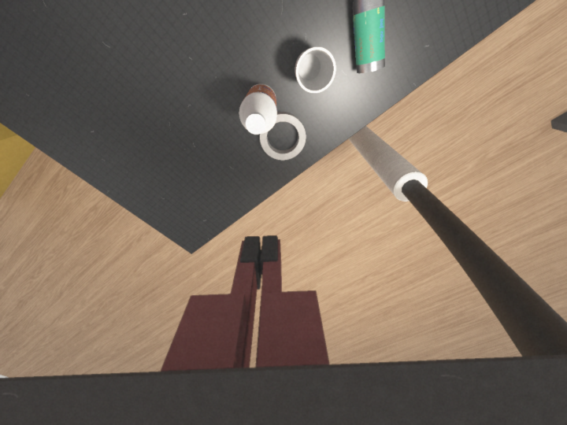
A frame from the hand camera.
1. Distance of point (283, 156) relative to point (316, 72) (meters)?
0.190
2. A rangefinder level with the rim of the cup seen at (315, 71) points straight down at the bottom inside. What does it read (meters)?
0.098
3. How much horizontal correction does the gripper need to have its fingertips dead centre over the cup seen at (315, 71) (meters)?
0.091
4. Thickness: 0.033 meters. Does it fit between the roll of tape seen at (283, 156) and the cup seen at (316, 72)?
Yes
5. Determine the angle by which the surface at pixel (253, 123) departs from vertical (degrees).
90
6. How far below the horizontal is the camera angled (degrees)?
56
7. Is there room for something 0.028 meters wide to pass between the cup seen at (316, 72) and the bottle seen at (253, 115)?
Yes
